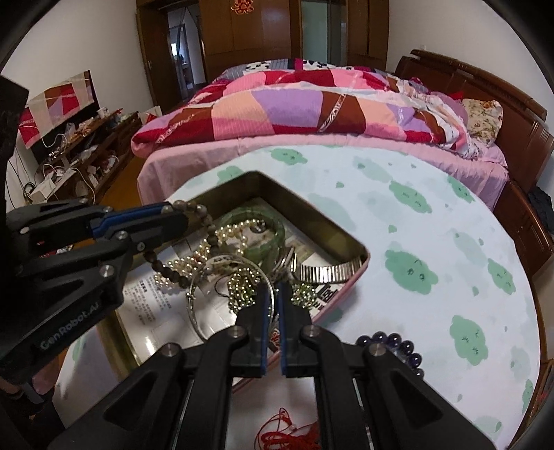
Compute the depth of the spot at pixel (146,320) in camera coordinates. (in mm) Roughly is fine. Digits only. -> 152
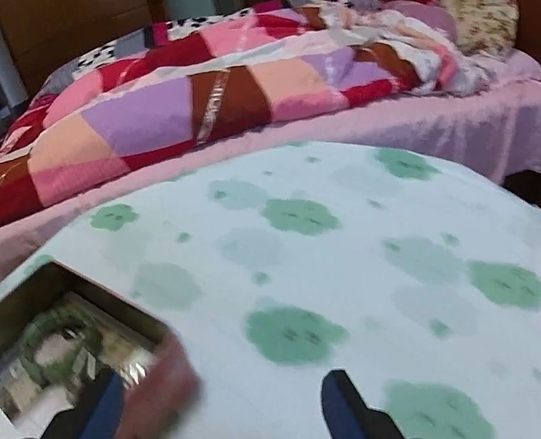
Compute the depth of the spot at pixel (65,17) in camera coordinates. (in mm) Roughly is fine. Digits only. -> 2380
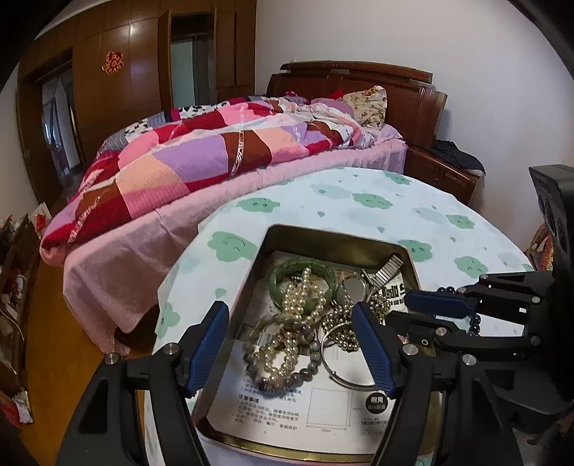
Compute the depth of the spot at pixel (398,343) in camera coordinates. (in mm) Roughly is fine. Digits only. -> 77
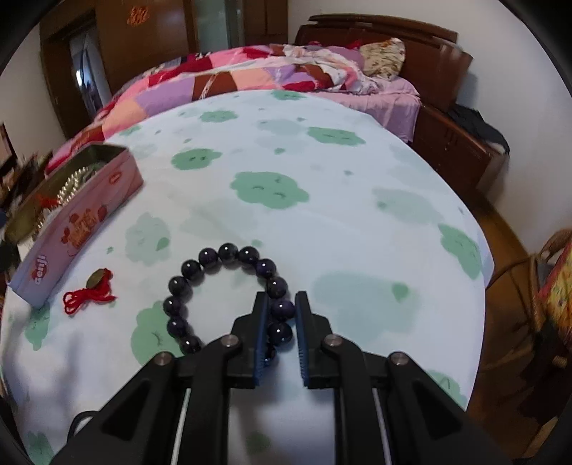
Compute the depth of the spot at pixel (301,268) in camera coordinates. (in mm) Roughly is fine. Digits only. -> 139
